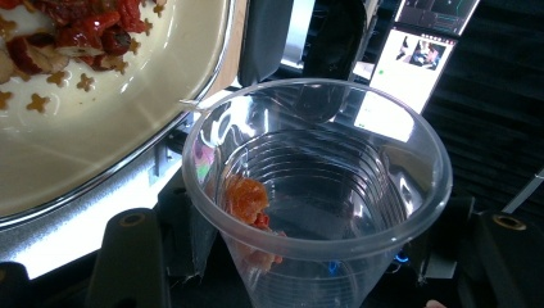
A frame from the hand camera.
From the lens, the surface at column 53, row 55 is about 9.0 cm away.
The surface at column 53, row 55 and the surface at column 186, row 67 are 6.1 cm apart.
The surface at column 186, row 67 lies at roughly 14.3 cm from the camera.
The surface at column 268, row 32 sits 104.3 cm from the camera.
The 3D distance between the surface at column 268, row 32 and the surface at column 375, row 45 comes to 103.8 cm.
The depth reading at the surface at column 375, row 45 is 178.9 cm.
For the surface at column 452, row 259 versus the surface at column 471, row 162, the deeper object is the surface at column 471, row 162.
